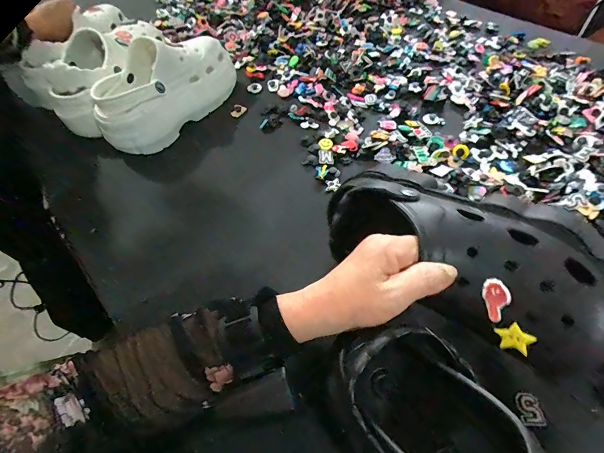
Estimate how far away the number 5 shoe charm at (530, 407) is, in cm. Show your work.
Edges: (522, 391), (536, 428)
Actual span ≈ 3.5 cm
Apparent span = √((536 − 522)² + (428 − 391)²) = 40 px
Focal length ≈ 330 px
Depth = focal length × actual span / apparent span = 330 × 3.5 / 40 = 28.9 cm
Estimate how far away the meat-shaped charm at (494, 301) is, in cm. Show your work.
Edges: (487, 278), (500, 321)
Actual span ≈ 3.4 cm
Apparent span = √((500 − 487)² + (321 − 278)²) = 45 px
Depth = focal length × actual span / apparent span = 330 × 3.4 / 45 = 24.9 cm
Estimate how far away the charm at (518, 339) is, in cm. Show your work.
Edges: (493, 328), (527, 354)
Actual span ≈ 3.2 cm
Apparent span = √((527 − 493)² + (354 − 328)²) = 43 px
Depth = focal length × actual span / apparent span = 330 × 3.2 / 43 = 24.6 cm
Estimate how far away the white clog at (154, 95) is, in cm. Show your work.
Edges: (90, 90), (233, 89)
Actual span ≈ 22.0 cm
Apparent span = √((233 − 90)² + (90 − 89)²) = 143 px
Depth = focal length × actual span / apparent span = 330 × 22.0 / 143 = 50.8 cm
